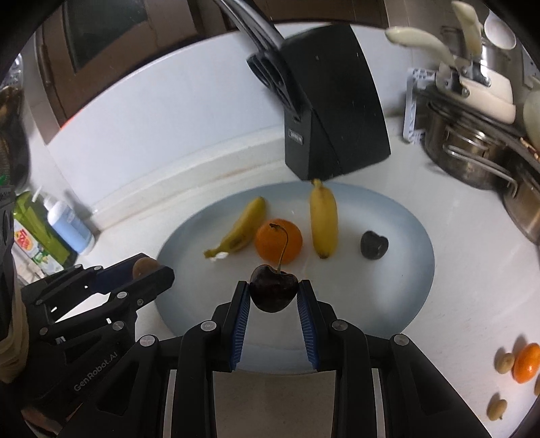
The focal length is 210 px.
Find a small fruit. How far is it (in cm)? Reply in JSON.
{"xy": [323, 207], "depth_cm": 21.8}
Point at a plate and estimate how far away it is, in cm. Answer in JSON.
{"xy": [379, 295], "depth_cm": 17.0}
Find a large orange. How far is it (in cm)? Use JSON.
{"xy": [270, 239], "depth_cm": 19.8}
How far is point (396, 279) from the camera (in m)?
0.174
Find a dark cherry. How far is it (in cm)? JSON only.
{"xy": [374, 245], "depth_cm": 18.5}
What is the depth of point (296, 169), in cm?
31.3
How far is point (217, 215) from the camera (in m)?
0.273
